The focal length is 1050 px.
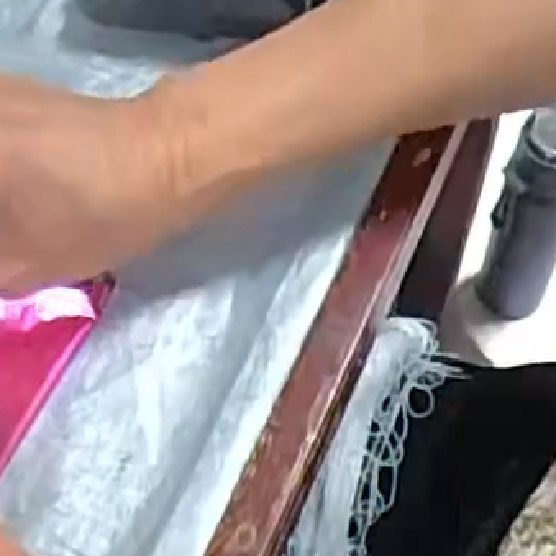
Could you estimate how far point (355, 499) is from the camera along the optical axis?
569 millimetres

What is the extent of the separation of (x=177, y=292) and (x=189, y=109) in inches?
3.06

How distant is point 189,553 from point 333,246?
13.5 cm

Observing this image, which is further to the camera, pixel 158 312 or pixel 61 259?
pixel 158 312

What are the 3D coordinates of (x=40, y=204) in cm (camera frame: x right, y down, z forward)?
(-8.0, -2.4, 36.2)

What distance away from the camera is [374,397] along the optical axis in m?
0.574

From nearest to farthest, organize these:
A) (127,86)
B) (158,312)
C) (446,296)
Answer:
1. (158,312)
2. (127,86)
3. (446,296)

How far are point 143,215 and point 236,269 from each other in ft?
0.212

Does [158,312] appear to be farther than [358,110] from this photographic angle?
Yes

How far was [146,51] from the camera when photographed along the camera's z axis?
484mm

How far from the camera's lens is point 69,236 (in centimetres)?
37.1

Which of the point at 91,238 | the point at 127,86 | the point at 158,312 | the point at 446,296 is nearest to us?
the point at 91,238

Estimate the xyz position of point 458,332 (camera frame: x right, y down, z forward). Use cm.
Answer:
(17.9, 5.4, 104.2)

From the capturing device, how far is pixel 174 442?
391mm

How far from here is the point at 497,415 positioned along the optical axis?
0.605 m

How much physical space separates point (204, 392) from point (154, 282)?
0.178ft

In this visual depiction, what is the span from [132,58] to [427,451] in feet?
0.928

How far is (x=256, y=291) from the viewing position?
42.2cm

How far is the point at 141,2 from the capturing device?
0.489m

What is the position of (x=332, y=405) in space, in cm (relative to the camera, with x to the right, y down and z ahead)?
(2.0, 4.7, 38.6)

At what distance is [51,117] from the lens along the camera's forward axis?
367 millimetres

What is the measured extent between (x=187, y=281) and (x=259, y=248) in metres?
0.032

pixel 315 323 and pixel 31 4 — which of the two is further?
pixel 31 4
